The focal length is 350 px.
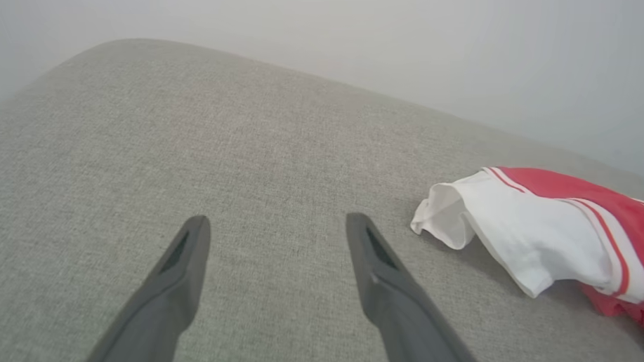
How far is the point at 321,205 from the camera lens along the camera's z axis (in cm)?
23.6

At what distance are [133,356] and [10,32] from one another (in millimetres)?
746

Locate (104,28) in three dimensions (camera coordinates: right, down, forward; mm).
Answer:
(-368, -260, 532)

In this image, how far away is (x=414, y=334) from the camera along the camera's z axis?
6.9 cm

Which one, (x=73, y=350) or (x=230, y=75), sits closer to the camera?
(x=73, y=350)

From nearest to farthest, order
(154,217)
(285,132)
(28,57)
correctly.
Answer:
(154,217), (285,132), (28,57)

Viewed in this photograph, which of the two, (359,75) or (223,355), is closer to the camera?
(223,355)

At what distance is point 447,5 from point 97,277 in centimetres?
56.2

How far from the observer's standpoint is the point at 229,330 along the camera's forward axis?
0.172 meters

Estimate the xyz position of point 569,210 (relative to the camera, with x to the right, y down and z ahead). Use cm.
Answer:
(14.5, 1.7, 21.6)

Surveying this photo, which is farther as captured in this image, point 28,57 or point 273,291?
point 28,57

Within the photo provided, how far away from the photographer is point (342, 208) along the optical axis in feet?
0.785

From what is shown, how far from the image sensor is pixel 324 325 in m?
0.185

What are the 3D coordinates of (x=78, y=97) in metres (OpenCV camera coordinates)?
(-0.210, -0.072, 0.272)

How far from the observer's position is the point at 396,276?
0.263 ft

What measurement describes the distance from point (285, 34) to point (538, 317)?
494 mm

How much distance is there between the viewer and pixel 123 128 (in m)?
0.252

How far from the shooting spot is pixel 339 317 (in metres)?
0.190

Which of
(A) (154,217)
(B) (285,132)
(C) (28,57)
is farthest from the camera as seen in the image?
(C) (28,57)

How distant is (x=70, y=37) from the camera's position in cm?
54.0

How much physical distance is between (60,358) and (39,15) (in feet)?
2.065

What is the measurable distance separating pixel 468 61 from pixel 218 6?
0.413 meters
